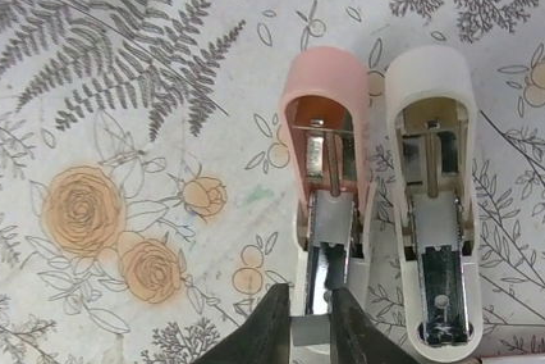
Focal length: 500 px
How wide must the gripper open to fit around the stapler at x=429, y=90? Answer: Around 2.6 cm across.
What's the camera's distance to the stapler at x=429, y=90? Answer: Looks like 11.6 cm.
